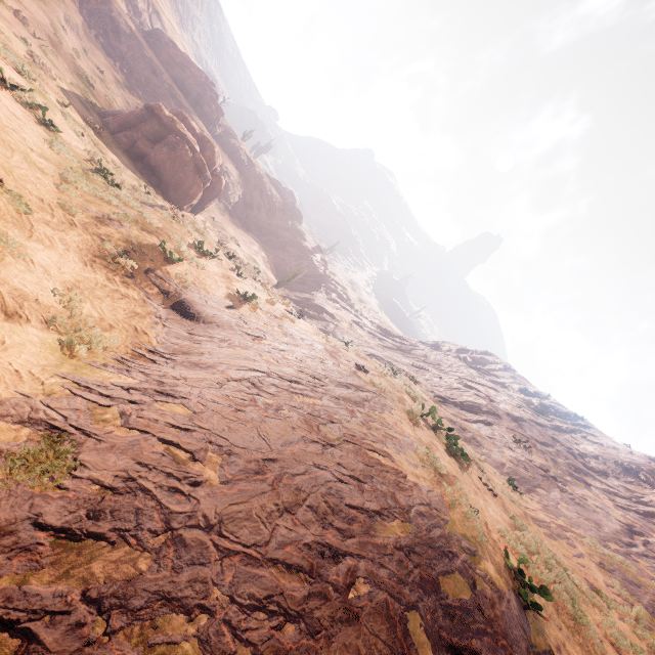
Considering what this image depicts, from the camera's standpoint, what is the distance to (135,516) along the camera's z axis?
131 inches

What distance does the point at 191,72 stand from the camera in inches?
1769

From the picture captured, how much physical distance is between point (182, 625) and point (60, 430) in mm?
2531

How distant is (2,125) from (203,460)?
35.0 feet

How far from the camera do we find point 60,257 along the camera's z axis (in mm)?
7008

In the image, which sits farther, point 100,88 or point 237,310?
point 100,88

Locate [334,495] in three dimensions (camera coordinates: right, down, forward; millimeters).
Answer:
(97, 2460, 4785)

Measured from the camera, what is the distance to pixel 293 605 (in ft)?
11.0

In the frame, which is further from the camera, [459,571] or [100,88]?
[100,88]

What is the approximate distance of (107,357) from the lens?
19.2 feet

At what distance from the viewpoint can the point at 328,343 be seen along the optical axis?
12.6 m

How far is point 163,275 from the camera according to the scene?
30.9 feet

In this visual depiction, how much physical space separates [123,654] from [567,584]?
8.91 meters

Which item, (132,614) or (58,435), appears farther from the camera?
(58,435)

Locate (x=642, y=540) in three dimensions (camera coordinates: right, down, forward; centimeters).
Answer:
(1503, 1019, 1564)

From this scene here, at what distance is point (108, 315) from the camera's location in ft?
23.0

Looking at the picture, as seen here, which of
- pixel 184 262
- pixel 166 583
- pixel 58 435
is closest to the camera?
pixel 166 583

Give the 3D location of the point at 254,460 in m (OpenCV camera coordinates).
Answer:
(-1.05, 1.91, 4.71)

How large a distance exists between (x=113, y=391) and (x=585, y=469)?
105ft

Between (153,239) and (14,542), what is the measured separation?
372 inches

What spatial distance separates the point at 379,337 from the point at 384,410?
40291 mm

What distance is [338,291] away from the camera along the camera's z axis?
53750mm

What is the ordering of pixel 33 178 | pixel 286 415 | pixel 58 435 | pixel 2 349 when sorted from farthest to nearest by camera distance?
pixel 33 178 → pixel 286 415 → pixel 2 349 → pixel 58 435
